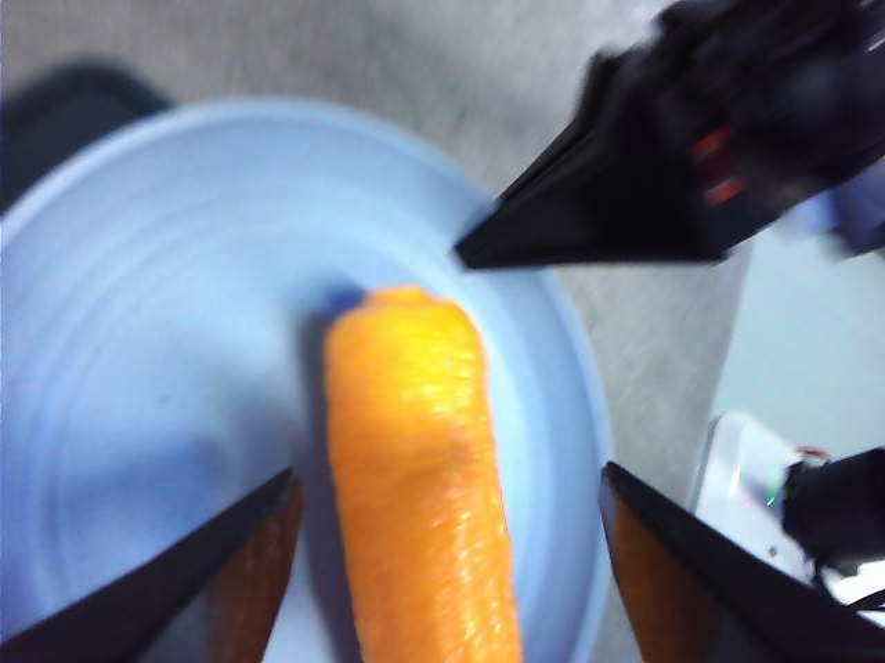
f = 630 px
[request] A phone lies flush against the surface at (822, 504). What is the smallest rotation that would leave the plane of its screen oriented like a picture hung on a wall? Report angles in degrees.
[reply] Approx. 7°.
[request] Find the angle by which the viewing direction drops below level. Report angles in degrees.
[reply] Approx. 53°.
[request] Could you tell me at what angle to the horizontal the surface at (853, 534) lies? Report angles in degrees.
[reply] Approx. 80°.
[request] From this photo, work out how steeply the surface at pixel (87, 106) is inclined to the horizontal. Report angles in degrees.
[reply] Approx. 0°.
